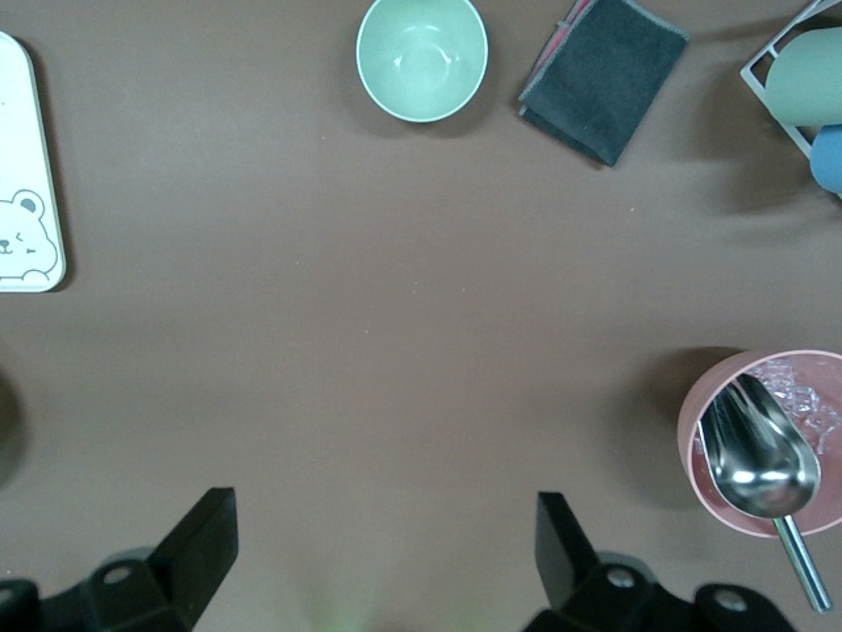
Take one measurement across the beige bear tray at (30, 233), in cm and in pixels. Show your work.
Physical span ≈ 23.1 cm
Opposite edges: (32, 74), (32, 291)
Span in pixels = 291 - 74 = 217 px
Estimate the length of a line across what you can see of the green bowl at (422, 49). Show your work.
Physical span ≈ 11.9 cm
Opposite edges: (357, 61), (486, 61)
Span in pixels = 486 - 357 = 129 px
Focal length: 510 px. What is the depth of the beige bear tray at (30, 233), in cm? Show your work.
Depth = focal length · physical span / span in pixels = 510 · 23.1 / 217 = 54.3 cm
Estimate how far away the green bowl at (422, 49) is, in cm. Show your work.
Depth = focal length · physical span / span in pixels = 510 · 11.9 / 129 = 47.0 cm
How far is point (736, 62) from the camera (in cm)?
50.0
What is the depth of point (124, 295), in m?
0.576
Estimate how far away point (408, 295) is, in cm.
56.3
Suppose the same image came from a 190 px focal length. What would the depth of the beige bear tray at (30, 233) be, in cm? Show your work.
Depth = focal length · physical span / span in pixels = 190 · 23.1 / 217 = 20.2 cm
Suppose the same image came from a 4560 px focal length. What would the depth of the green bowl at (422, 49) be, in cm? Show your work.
Depth = focal length · physical span / span in pixels = 4560 · 11.9 / 129 = 420.7 cm
